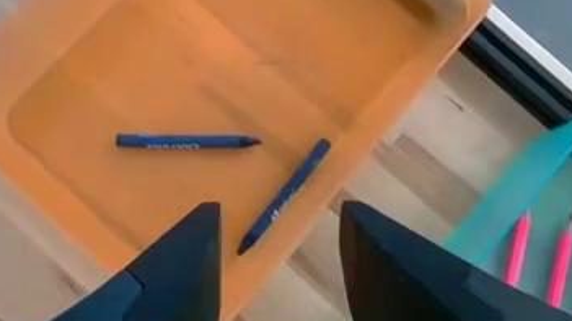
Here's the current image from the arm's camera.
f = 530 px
<question>In order to align with the pink pencil seen at (564, 246), should the arm translate left or right?</question>
<answer>right</answer>
<question>Along the tool's pointing axis, how far past the tip is the pink pencil seen at (564, 246)? (in millimeters) Digits only.</question>
<answer>196</answer>
<question>Along the gripper's pointing direction, how far is the fingertip plane from the orange bin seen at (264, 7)? (in millimeters) Digits only.</question>
<answer>263</answer>
<question>Along the gripper's pointing direction, would the blue crayon seen at (312, 162) lie beyond a 440 mm advance?</question>
<answer>nope</answer>
<question>Is the closest approach of the TCP's axis to the orange bin within 30 mm?</question>
<answer>yep</answer>
